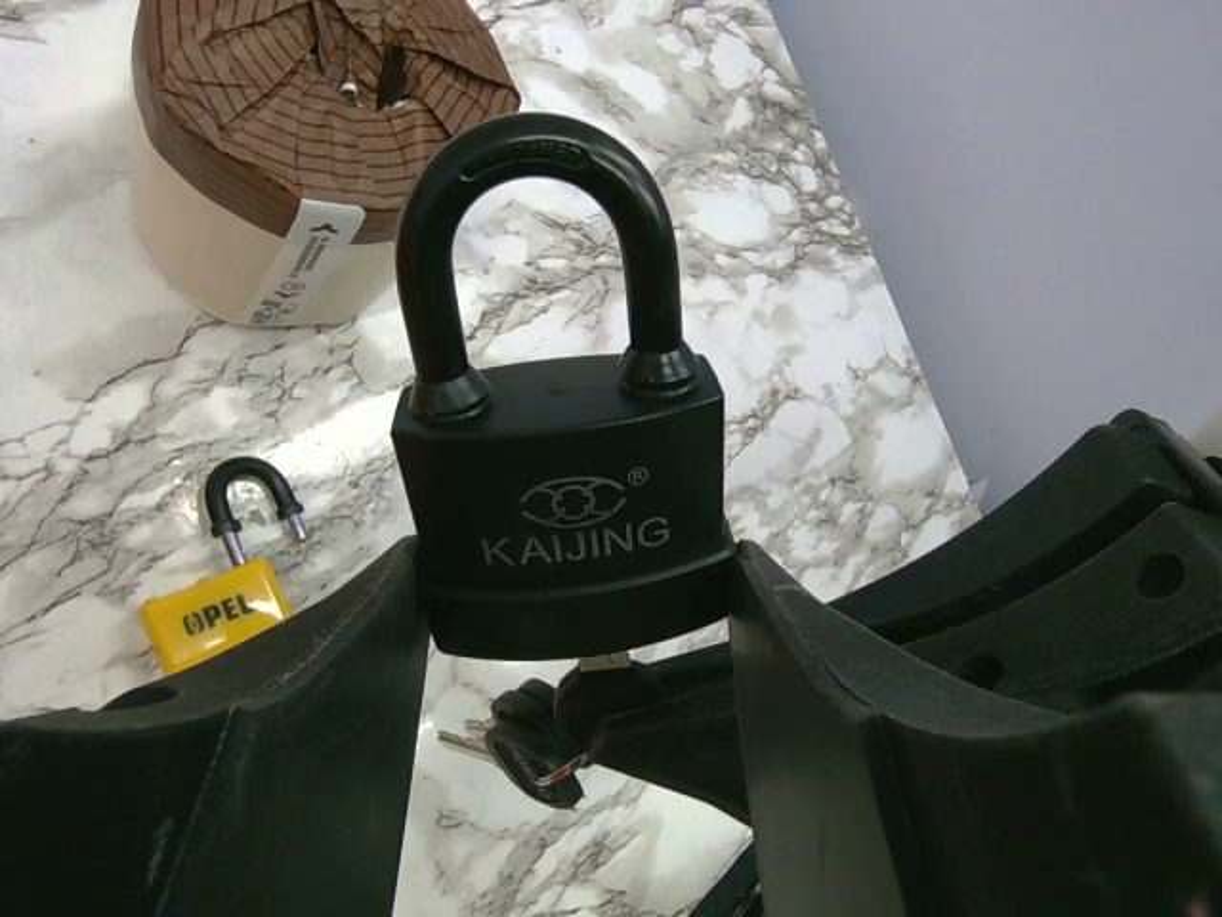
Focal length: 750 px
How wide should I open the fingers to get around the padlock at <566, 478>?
approximately 51 mm
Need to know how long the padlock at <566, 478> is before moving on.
approximately 86 mm
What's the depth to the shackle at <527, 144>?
approximately 103 mm
